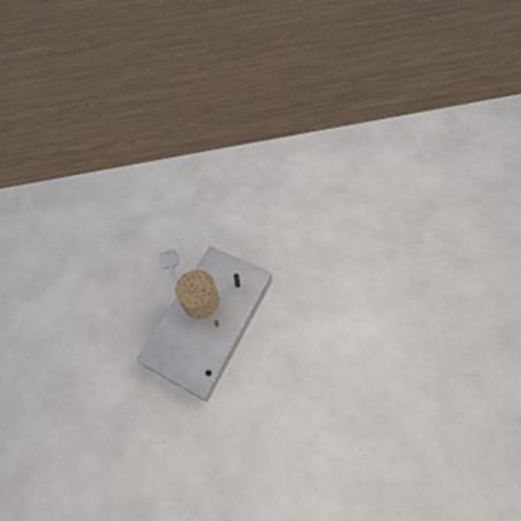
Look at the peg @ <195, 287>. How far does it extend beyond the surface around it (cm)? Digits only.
3.9

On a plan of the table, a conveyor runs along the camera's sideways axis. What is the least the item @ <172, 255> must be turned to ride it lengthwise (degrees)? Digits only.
72

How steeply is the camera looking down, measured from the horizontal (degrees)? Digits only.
62

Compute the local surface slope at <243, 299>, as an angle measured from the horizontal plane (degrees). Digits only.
0

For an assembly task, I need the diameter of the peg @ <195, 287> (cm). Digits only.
4.5

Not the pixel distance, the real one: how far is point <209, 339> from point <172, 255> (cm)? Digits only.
14.1

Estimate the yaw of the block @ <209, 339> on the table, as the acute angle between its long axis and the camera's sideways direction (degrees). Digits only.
63

